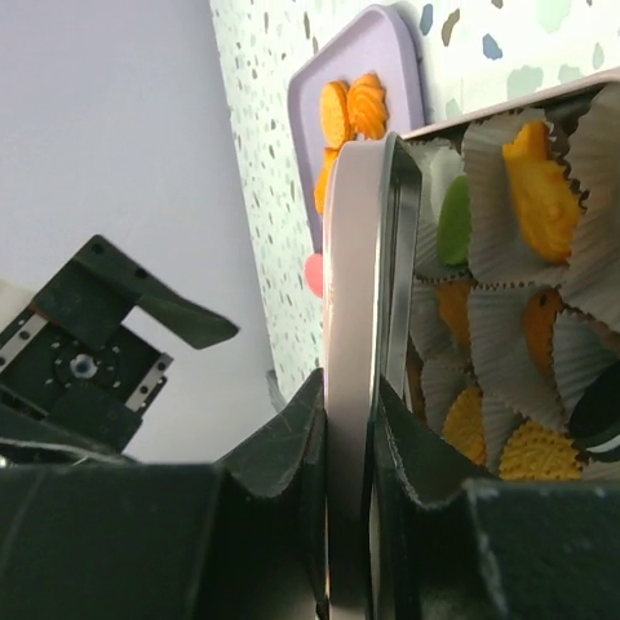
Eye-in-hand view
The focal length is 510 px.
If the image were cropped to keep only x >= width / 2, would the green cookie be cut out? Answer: No.
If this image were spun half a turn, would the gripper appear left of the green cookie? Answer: No.
